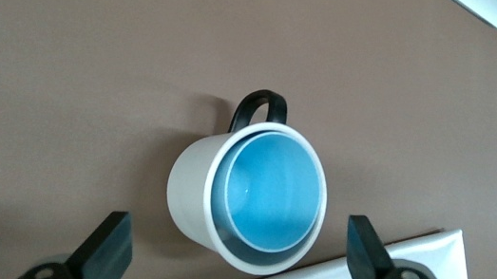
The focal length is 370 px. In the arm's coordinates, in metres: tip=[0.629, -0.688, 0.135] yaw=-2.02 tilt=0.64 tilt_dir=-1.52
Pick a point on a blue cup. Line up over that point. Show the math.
Blue cup: pixel (267, 190)
Where the gripper would land: (151, 206)
Gap right in the picture ~ 0.082 m
Gap up in the picture ~ 0.010 m
Picture right, in the arm's axes = (cos(yaw), sin(yaw)) = (cos(-2.02), sin(-2.02)) = (-0.434, -0.901)
Picture up, in the arm's axes = (-sin(yaw), cos(yaw)) = (0.901, -0.434)
Move = gap right * picture right + gap up * picture up = 0.082 * (-0.434, -0.901) + 0.010 * (0.901, -0.434) = (-0.027, -0.078) m
Target = tip + move = (0.629, -0.688) + (-0.027, -0.078) = (0.602, -0.766) m
Length of the move = sqrt((-0.027)**2 + (-0.078)**2) = 0.083 m
Lined up to begin with (within 0.02 m)? 0.083 >= 0.02, so no
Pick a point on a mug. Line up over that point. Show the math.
Mug: pixel (246, 187)
Where the gripper would land: (151, 206)
Gap right in the picture ~ 0.075 m
Gap up in the picture ~ 0.012 m
Picture right, in the arm's axes = (cos(yaw), sin(yaw)) = (cos(-2.02), sin(-2.02)) = (-0.434, -0.901)
Picture up, in the arm's axes = (-sin(yaw), cos(yaw)) = (0.901, -0.434)
Move = gap right * picture right + gap up * picture up = 0.075 * (-0.434, -0.901) + 0.012 * (0.901, -0.434) = (-0.022, -0.073) m
Target = tip + move = (0.629, -0.688) + (-0.022, -0.073) = (0.607, -0.761) m
Length of the move = sqrt((-0.022)**2 + (-0.073)**2) = 0.076 m
Lined up to begin with (within 0.02 m)? 0.076 >= 0.02, so no
